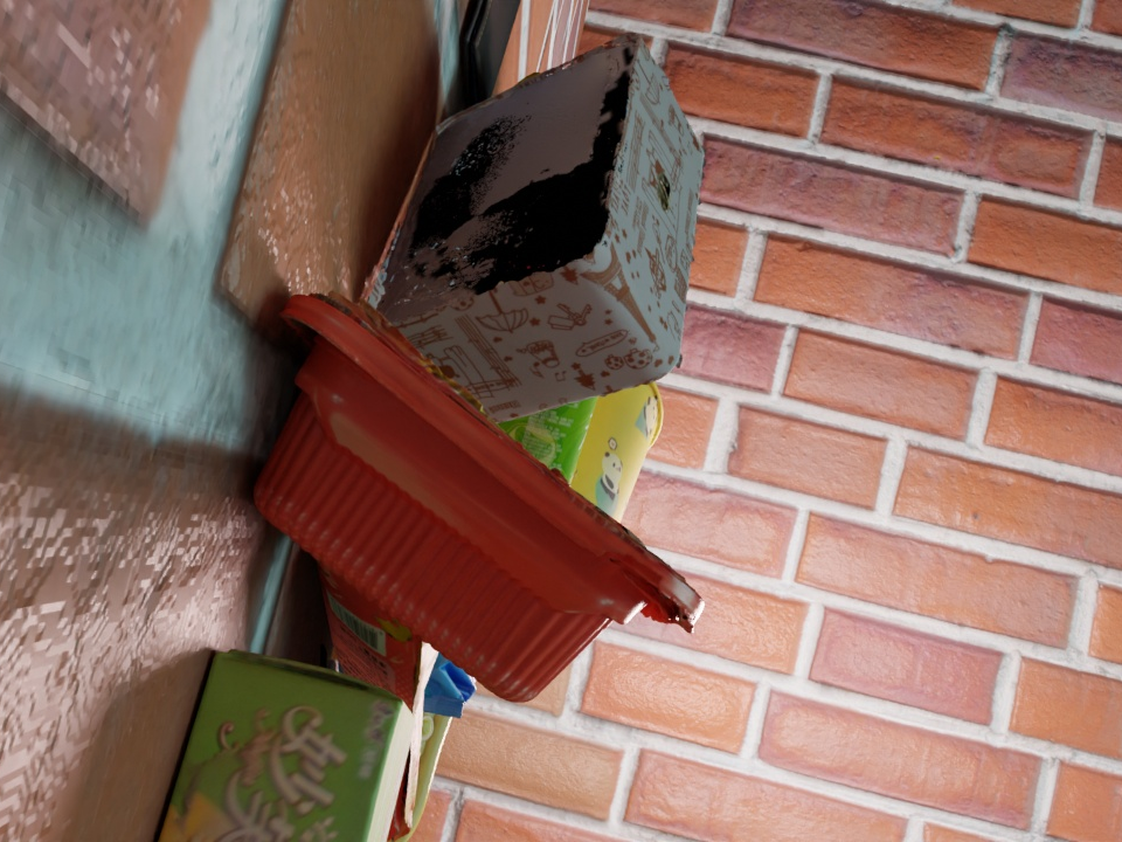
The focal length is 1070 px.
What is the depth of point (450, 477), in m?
0.359
